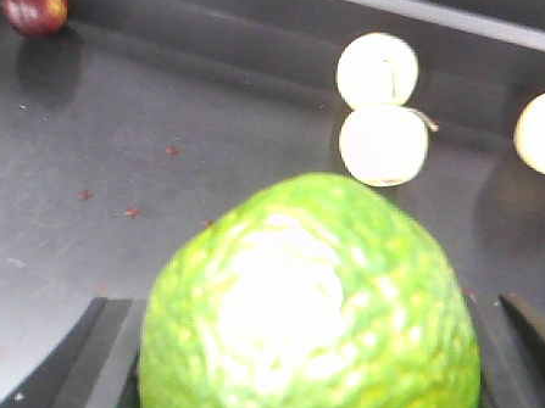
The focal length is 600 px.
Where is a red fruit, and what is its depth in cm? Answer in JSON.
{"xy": [35, 5], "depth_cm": 65.5}
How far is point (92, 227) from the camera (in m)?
0.57
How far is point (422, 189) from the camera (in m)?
0.62
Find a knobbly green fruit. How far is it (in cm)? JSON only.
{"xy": [309, 352], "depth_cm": 8.2}
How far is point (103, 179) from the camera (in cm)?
60.3
